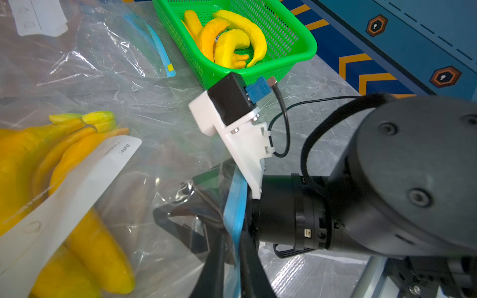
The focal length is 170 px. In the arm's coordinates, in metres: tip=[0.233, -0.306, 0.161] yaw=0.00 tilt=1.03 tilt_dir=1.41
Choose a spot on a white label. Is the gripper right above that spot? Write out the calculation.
White label: at (38, 16)
Going straight down, the gripper lands at: (233, 240)
Offset right in the image ≈ -0.256 m
Offset up in the image ≈ 0.254 m
Image right, in the arm's axes = (cos(yaw), sin(yaw)) = (cos(0.00), sin(0.00)) = (1.000, 0.000)
Image up, in the arm's axes = (-sin(yaw), cos(yaw)) = (0.000, 1.000)
Move = offset right × image right + offset up × image up = -0.256 × (1.000, 0.000) + 0.254 × (0.000, 1.000) = (-0.256, 0.254) m
New position = tip + move = (0.233, -0.306) + (-0.256, 0.254) = (-0.023, -0.052) m
Length of the move = √((-0.256)² + 0.254²) = 0.361 m
Lined up (within 0.02 m)? 0.361 ≥ 0.02, so no
